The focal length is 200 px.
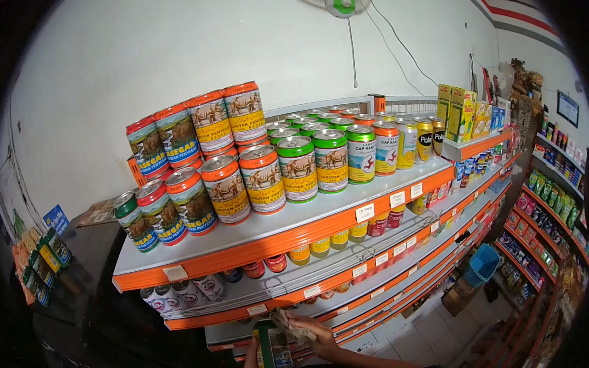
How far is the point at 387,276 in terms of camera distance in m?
0.628

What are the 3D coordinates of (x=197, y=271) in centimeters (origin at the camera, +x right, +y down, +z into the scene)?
(-16.8, 14.7, 28.5)

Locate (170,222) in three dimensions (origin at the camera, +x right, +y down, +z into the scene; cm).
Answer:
(-21.4, 6.4, 28.7)

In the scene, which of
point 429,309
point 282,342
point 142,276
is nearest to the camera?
point 142,276

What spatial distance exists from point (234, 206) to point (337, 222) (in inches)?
7.07

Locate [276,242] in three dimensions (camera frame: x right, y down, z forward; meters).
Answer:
(-0.030, 0.095, 0.314)

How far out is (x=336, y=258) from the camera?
1.569ft

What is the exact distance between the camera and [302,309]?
58.9 centimetres

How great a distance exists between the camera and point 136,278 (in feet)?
0.780

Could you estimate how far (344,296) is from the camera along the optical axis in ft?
1.976

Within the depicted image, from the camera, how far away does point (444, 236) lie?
749 mm

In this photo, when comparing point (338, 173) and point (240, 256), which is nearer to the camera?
point (240, 256)

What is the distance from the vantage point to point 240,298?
38.7 centimetres

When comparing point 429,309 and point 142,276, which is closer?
point 142,276

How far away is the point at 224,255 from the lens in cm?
29.7

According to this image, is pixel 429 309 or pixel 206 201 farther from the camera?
pixel 429 309

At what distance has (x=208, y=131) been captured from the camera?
0.309 metres

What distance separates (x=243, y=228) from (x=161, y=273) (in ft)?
0.587

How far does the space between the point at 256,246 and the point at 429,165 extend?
48.4 centimetres

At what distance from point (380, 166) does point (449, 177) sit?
0.227 meters

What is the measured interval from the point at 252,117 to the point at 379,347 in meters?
1.873

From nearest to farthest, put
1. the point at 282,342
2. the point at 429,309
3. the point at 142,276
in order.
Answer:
1. the point at 142,276
2. the point at 282,342
3. the point at 429,309

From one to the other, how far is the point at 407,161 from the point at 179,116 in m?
0.481
